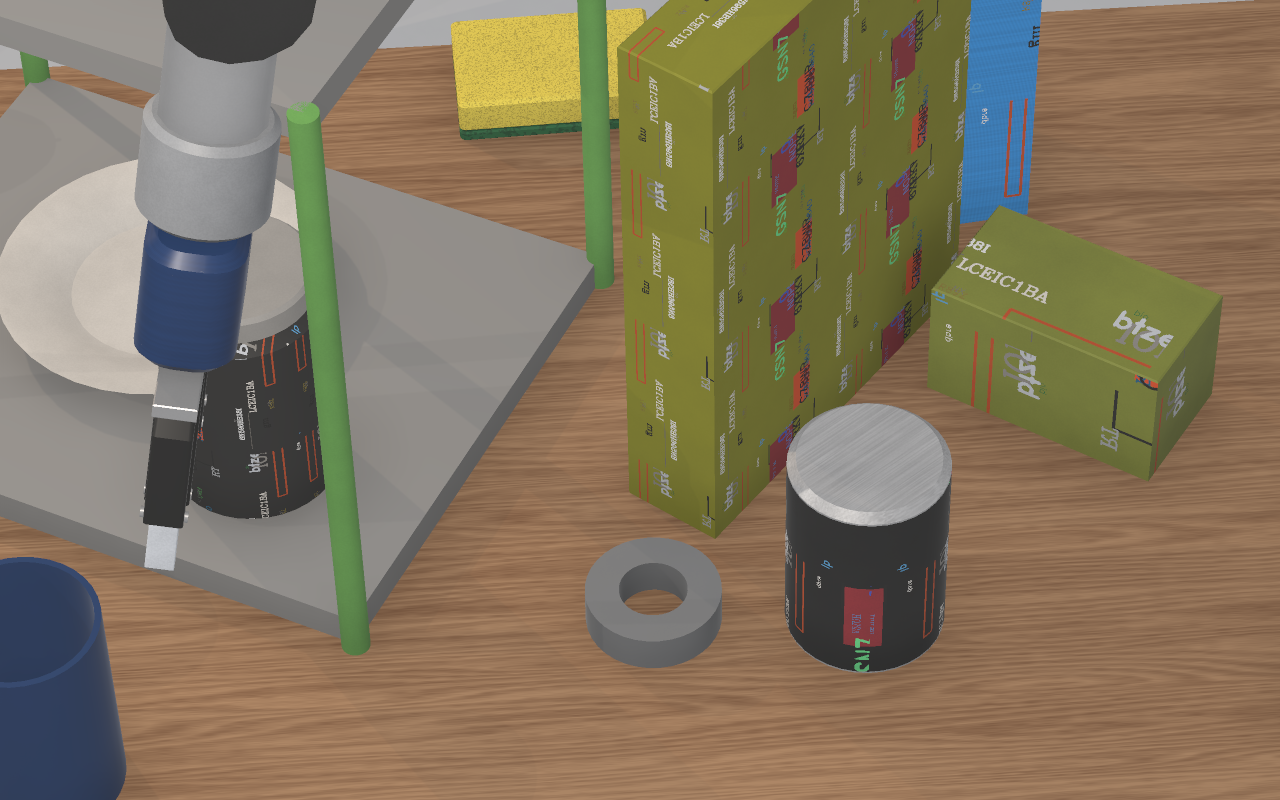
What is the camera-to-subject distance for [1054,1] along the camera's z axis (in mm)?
3275

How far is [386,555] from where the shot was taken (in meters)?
2.025

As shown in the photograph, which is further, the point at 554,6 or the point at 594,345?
the point at 554,6

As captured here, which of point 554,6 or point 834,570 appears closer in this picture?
point 834,570

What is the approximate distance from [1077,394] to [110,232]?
1.615ft

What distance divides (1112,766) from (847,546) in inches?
6.26

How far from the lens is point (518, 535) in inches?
80.87

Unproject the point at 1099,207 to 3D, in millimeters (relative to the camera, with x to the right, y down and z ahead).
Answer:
(233, -98, 2200)

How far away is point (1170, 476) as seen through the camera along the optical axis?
2.073 m

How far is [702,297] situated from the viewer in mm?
1937

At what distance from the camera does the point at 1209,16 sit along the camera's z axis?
229.9 cm

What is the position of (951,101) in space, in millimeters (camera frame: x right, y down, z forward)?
(148, -141, 2054)

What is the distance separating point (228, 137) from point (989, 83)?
0.605 m

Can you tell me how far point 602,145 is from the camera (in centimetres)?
209.6

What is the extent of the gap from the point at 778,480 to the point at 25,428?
36.3cm

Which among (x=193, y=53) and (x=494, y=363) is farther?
(x=494, y=363)

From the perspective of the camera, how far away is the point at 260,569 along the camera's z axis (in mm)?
2020
